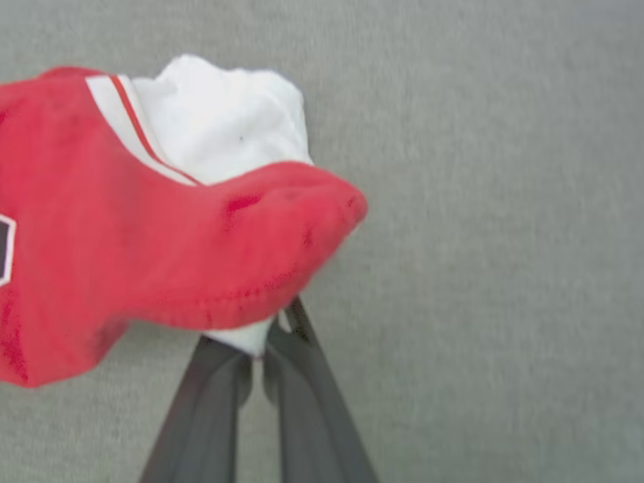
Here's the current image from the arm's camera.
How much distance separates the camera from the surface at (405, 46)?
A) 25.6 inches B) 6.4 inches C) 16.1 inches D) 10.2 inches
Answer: D) 10.2 inches
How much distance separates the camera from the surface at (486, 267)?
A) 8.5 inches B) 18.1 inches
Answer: A) 8.5 inches
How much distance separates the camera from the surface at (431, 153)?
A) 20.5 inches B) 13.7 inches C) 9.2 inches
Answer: C) 9.2 inches
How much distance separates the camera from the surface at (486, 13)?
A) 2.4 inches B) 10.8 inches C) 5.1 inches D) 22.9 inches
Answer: B) 10.8 inches
